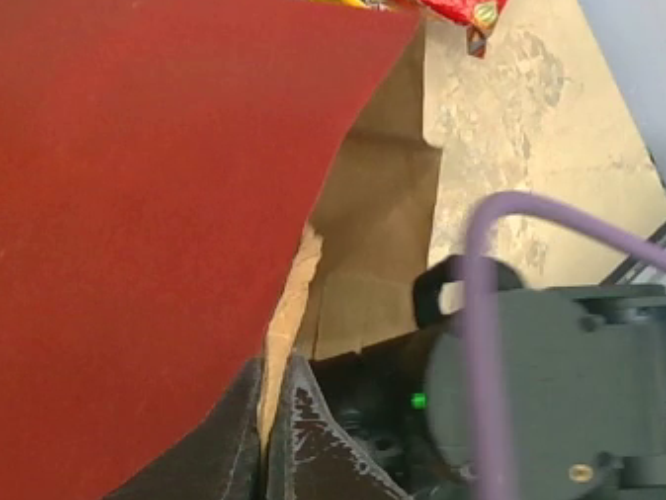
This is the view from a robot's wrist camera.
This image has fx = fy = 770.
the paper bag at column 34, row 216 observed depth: 20.3 cm.
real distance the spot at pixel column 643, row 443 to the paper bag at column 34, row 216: 17.3 cm.
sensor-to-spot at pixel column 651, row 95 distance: 82.0 cm.
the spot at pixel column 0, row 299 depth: 19.2 cm.
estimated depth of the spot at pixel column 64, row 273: 19.3 cm.
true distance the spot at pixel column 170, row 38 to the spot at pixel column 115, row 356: 10.0 cm.
